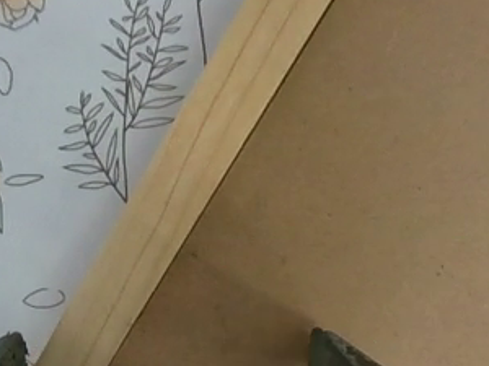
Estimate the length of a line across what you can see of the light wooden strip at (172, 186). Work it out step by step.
Real size ≈ 1.4 cm
Edge pixels: (147, 172), (204, 205)
Size in the image = √((204 − 147)² + (205 − 172)²) = 66 px
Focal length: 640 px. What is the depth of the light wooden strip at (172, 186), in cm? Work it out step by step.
Distance from the camera = focal length × real size ÷ size in the image = 640 × 1.4 ÷ 66 = 13.6 cm
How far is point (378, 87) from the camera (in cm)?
13.8
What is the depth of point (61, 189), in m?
0.155
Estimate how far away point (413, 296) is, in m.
0.148
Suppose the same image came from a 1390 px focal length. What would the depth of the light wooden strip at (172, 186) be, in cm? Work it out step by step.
Distance from the camera = focal length × real size ÷ size in the image = 1390 × 1.4 ÷ 66 = 29.5 cm
